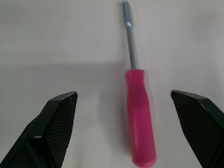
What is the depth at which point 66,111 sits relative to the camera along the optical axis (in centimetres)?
7.7

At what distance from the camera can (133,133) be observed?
118mm

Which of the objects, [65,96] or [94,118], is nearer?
[65,96]

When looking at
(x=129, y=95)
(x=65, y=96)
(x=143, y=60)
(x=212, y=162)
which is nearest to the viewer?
(x=212, y=162)

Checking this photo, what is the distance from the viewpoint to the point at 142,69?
147 mm

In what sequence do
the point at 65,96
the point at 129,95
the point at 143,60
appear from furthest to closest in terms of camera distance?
the point at 143,60 > the point at 129,95 > the point at 65,96

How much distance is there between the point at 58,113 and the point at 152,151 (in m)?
0.088

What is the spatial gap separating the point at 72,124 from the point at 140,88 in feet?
0.229

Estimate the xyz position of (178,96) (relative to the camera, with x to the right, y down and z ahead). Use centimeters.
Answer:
(4.4, 0.8, 9.2)

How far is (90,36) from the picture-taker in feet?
0.495

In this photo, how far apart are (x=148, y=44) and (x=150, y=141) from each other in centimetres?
10.3

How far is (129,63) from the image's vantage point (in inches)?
5.82

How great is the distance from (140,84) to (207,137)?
0.074 metres

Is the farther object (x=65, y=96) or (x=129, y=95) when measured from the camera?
(x=129, y=95)

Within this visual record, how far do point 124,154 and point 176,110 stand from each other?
0.217ft

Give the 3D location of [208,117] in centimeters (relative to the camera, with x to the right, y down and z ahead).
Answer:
(4.4, 1.5, 6.3)

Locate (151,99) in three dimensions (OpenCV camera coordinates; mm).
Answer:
(39, 15, 140)

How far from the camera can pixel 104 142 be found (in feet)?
0.414

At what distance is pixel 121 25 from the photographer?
15.8 cm

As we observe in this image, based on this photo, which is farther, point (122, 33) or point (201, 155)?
point (122, 33)

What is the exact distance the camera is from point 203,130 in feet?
0.217

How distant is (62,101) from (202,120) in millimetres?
72

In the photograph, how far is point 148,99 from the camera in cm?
12.9
